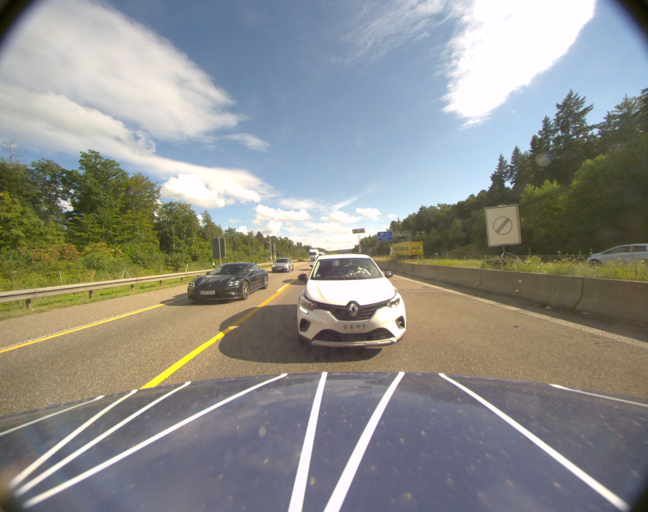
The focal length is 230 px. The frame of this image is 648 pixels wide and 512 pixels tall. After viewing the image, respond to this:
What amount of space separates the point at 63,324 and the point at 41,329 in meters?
0.41

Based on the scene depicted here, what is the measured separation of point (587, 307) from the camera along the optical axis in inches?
213

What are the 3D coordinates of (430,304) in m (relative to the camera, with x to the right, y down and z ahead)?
(3.41, 1.48, 7.34)

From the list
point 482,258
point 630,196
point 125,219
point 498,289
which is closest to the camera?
point 498,289

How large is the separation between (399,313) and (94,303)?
11.8 m

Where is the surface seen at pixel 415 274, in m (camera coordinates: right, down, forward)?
(6.21, 1.10, 15.73)

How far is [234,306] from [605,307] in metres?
10.0

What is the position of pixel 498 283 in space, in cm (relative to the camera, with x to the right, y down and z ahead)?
(645, 92, 847)

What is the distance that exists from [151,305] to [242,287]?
373 cm

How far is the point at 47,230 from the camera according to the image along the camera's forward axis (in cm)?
2590

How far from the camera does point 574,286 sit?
5.72 meters

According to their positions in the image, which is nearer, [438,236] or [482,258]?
[482,258]

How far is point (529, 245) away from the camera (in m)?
31.0

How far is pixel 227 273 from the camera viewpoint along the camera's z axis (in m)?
10.4

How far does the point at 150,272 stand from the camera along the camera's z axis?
22637mm

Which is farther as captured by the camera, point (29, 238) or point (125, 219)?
point (125, 219)

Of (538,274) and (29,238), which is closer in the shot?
(538,274)

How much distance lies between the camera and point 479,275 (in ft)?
30.4

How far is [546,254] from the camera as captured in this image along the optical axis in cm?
2905

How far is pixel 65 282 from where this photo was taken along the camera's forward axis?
14337mm

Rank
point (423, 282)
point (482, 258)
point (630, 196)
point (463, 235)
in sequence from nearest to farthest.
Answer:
point (423, 282) < point (630, 196) < point (482, 258) < point (463, 235)

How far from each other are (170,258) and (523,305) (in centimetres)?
3185

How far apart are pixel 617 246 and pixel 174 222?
9595 centimetres
